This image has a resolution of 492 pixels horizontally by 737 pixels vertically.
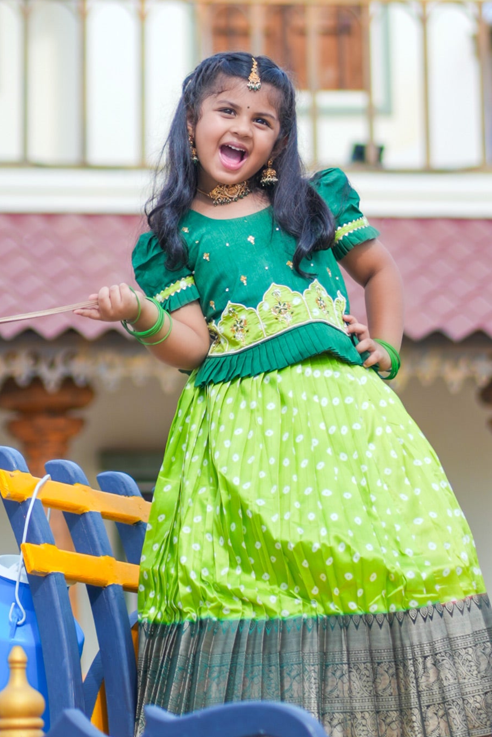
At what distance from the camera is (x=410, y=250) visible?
1395 cm

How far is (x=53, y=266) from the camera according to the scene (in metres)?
13.1

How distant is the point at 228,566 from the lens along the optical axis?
4996 millimetres

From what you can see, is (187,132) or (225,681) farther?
(187,132)

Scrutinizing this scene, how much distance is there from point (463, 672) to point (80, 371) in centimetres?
842

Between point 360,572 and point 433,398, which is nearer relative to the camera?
point 360,572

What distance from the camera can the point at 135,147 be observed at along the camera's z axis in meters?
16.7

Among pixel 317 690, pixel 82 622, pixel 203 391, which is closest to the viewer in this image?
pixel 317 690

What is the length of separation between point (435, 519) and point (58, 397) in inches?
336

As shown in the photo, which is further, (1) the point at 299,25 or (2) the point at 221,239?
(1) the point at 299,25

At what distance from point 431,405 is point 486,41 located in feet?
7.59

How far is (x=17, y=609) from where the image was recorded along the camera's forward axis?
213 inches

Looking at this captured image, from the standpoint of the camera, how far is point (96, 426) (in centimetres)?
1604

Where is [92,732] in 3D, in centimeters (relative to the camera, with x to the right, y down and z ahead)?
(-24, 57, 424)

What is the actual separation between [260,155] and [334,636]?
1204 millimetres

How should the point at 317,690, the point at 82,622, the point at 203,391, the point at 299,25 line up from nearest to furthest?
the point at 317,690 < the point at 203,391 < the point at 82,622 < the point at 299,25

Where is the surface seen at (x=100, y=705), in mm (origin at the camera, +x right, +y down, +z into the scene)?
(-298, 690, 5584)

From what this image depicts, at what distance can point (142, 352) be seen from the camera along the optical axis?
42.9ft

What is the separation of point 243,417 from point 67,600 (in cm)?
49

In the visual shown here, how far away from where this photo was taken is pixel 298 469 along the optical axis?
506cm

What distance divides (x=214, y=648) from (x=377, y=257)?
1.24m

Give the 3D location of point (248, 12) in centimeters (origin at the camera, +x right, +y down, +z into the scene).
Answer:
(2, -214, 1633)

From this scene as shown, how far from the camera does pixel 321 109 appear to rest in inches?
672
